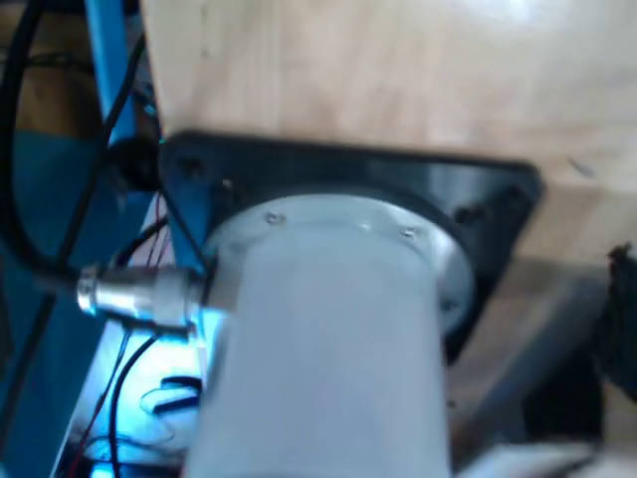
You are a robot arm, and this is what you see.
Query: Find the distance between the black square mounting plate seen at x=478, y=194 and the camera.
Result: 24.3 centimetres
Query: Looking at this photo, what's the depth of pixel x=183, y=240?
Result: 26.9 centimetres
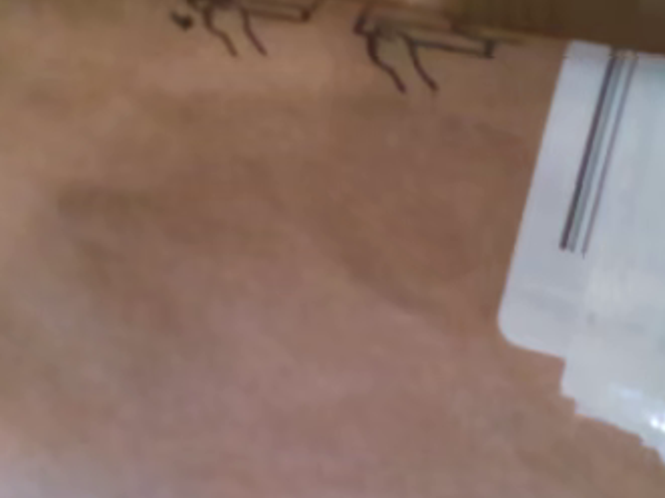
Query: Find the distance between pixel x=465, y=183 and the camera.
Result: 14.6 centimetres
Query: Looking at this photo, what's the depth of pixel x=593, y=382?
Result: 14.7 centimetres
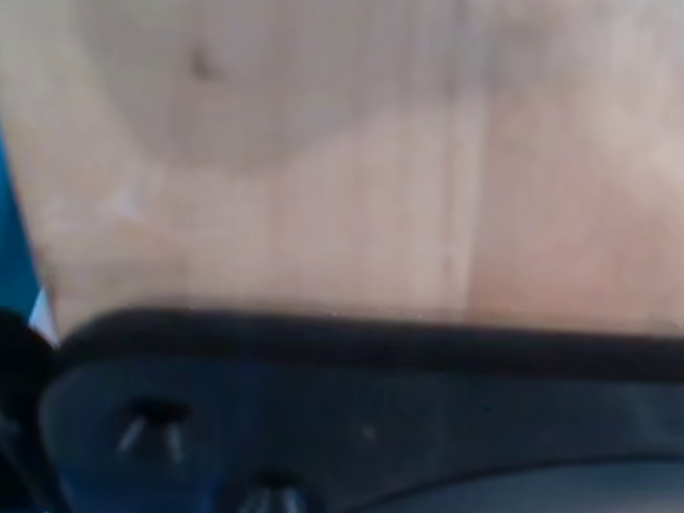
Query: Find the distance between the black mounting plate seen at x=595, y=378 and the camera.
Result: 13.2 centimetres
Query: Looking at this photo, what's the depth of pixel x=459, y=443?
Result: 14.0 centimetres
